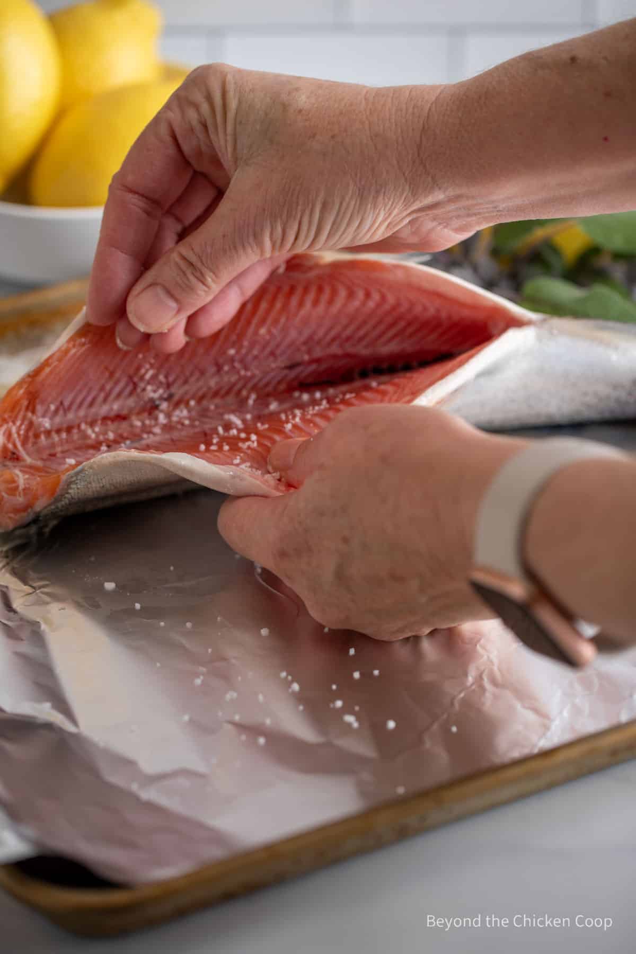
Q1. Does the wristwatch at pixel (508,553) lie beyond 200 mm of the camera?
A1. yep

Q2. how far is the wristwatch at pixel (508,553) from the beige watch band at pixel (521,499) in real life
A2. 17 mm

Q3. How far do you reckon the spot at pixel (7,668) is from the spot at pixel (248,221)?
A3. 205 mm

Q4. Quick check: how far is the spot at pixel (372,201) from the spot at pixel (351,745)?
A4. 228 mm

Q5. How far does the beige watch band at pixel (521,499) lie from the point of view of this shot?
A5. 428 mm

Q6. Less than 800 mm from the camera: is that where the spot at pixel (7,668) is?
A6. yep

